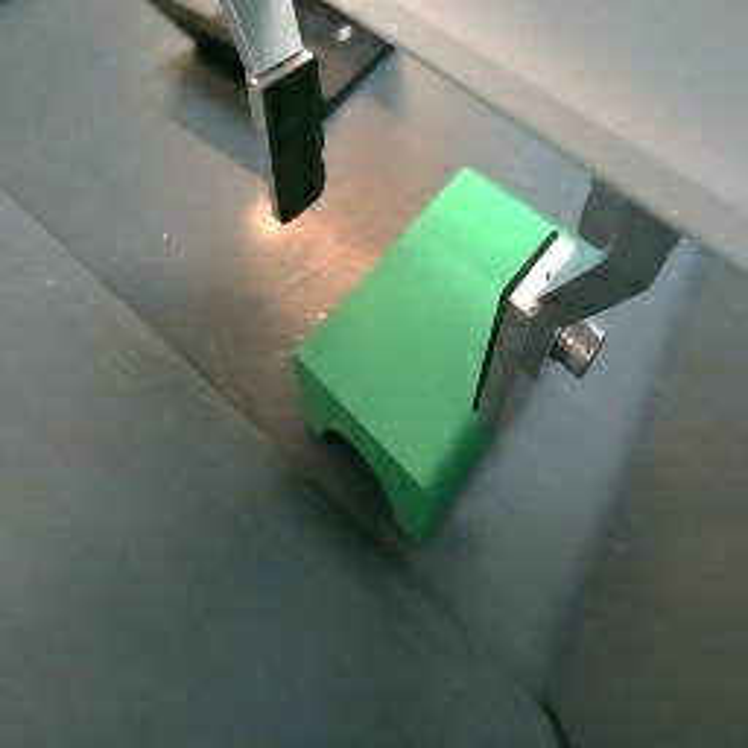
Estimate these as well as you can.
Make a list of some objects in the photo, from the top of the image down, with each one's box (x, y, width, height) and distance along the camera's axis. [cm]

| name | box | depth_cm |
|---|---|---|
| black metal bracket | [149, 0, 243, 117] | 29.2 |
| green arch block | [295, 169, 260, 372] | 15.0 |

